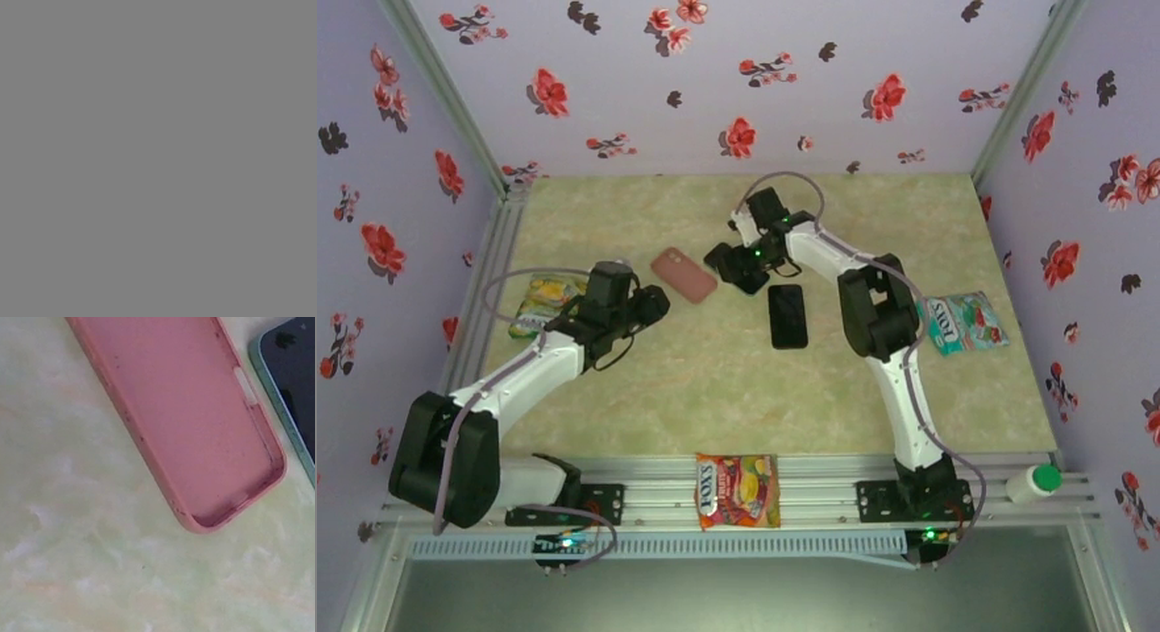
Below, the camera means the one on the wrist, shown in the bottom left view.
1. Report the depth value at the matte pink phone case located at (162, 372). (in cm) Answer in JSON.
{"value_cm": 24.0}
2. How far apart, point to point, are the matte pink phone case located at (162, 372) and the spot at pixel (217, 515) (cm)? Answer in JSON.
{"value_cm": 7.5}
3. How far would I have to move to get from the spot at pixel (10, 627) to the spot at pixel (159, 520) in a straight line (cm)? Answer in JSON.
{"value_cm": 8.0}
4. Out of the spot at pixel (22, 497) and the spot at pixel (217, 515), which is closer in? Answer in JSON.
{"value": "spot at pixel (22, 497)"}
5. Estimate the camera's range to the spot at pixel (83, 338). (in cm) Answer in JSON.
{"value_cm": 21.8}
6. How far away from the viewer does the spot at pixel (185, 621) sit (cm)? Answer in JSON.
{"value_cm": 22.0}
